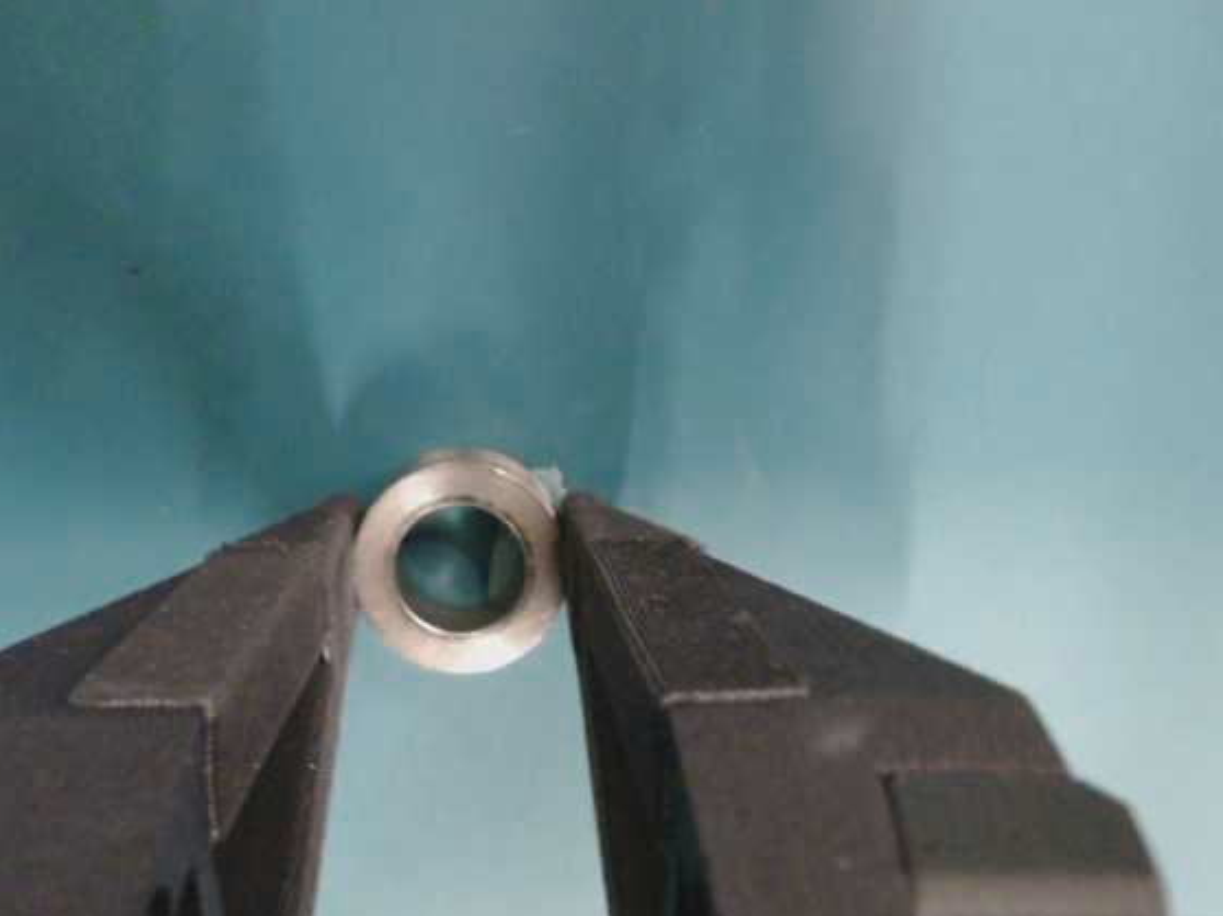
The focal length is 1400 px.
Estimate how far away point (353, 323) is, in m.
0.144
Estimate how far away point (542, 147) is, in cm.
14.2
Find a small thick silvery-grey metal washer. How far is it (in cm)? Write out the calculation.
Pixel: (487, 481)
Edge pixels: (456, 450), (456, 671)
Apparent size = 671 - 450 = 221 px
Physical size ~ 2.3 cm
Distance from the camera = focal length * physical size / apparent size = 1400 * 2.3 / 221 = 14.6 cm
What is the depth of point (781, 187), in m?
0.143
